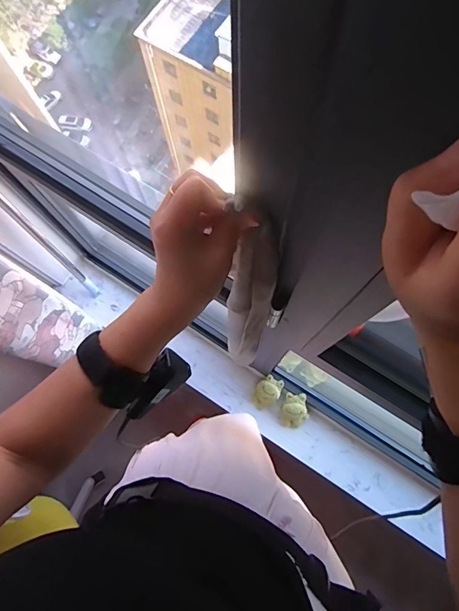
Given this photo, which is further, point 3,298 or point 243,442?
point 3,298

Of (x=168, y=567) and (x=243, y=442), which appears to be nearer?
(x=168, y=567)

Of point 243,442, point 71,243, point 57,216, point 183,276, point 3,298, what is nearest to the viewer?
point 183,276

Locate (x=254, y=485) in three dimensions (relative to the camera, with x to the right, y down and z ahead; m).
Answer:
(0.028, 0.199, 0.459)

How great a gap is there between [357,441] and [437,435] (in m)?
1.09

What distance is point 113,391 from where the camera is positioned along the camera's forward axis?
1.128 feet

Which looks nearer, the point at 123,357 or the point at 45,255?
the point at 123,357

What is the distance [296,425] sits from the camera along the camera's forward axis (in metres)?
1.24

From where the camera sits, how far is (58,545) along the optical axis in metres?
0.40

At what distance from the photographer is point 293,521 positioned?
42.6 centimetres

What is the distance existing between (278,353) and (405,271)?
39.78 inches

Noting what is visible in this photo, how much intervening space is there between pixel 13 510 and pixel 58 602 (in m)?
0.13

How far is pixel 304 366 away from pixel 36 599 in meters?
0.95

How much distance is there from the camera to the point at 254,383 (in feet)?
4.10

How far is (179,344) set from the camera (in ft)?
4.29

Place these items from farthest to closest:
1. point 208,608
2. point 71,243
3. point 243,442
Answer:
point 71,243
point 243,442
point 208,608

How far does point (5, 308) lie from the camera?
80.6 cm

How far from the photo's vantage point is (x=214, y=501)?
0.42 m

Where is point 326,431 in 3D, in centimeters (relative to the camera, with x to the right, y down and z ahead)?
(28.7, 37.6, 123.9)

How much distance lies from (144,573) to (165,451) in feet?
0.41

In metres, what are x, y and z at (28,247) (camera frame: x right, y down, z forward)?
(-0.586, -0.170, 1.214)

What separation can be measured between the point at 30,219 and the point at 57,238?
11.8 centimetres

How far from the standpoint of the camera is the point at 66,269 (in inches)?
52.84
